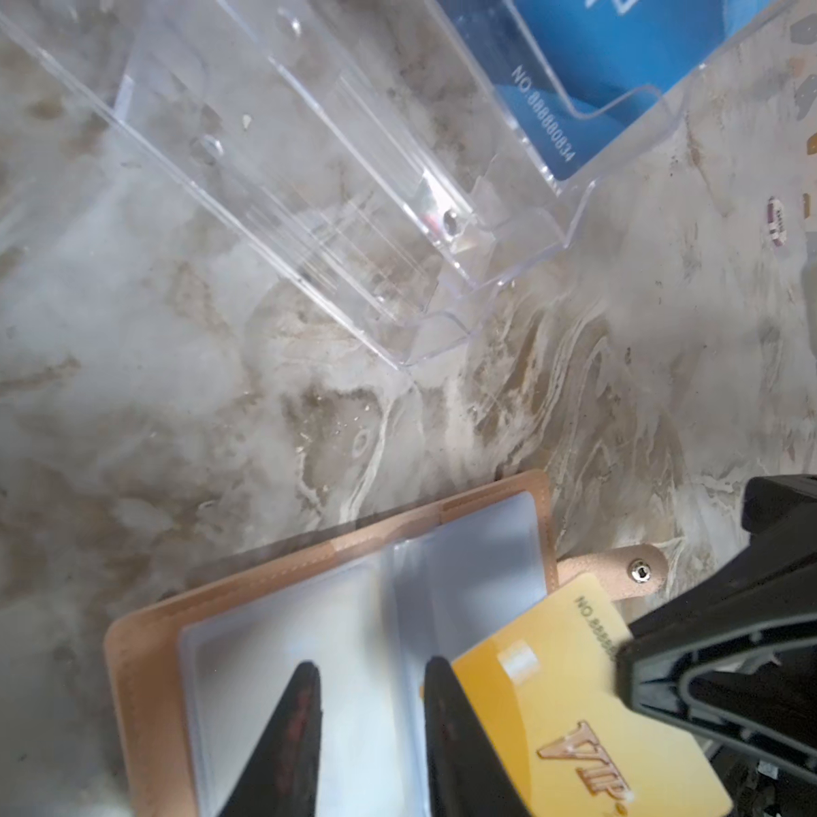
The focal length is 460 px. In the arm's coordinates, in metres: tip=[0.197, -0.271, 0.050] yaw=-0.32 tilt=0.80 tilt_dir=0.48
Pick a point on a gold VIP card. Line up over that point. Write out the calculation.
Gold VIP card: pixel (591, 758)
Spot straight below the gripper: (284, 639)
Gap right in the picture: about 0.069 m
Gap up in the picture: about -0.031 m
Picture right, in the arm's axes = (cos(yaw), sin(yaw)) = (cos(-0.32), sin(-0.32)) = (0.949, -0.315)
Picture up, in the arm's axes = (-sin(yaw), cos(yaw)) = (0.315, 0.949)
Move = gap right * picture right + gap up * picture up = 0.069 * (0.949, -0.315) + (-0.031) * (0.315, 0.949) = (0.056, -0.051) m
Goal = tip + move = (0.197, -0.271) + (0.056, -0.051) = (0.253, -0.322) m
Distance to move = sqrt(0.056^2 + (-0.051)^2) = 0.076 m
Lined up already (within 0.02 m)? 0.076 >= 0.02, so no
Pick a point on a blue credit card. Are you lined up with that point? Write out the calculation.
Blue credit card: pixel (619, 46)
Spot straight below the gripper: (284, 639)
Gap right in the picture: about 0.051 m
Gap up in the picture: about 0.136 m
Picture right, in the arm's axes = (cos(yaw), sin(yaw)) = (cos(-0.32), sin(-0.32)) = (0.949, -0.315)
Picture up, in the arm's axes = (-sin(yaw), cos(yaw)) = (0.315, 0.949)
Move = gap right * picture right + gap up * picture up = 0.051 * (0.949, -0.315) + 0.136 * (0.315, 0.949) = (0.091, 0.113) m
Goal = tip + move = (0.197, -0.271) + (0.091, 0.113) = (0.288, -0.158) m
Distance to move = sqrt(0.091^2 + 0.113^2) = 0.145 m
Lined up (within 0.02 m)? 0.145 >= 0.02, so no
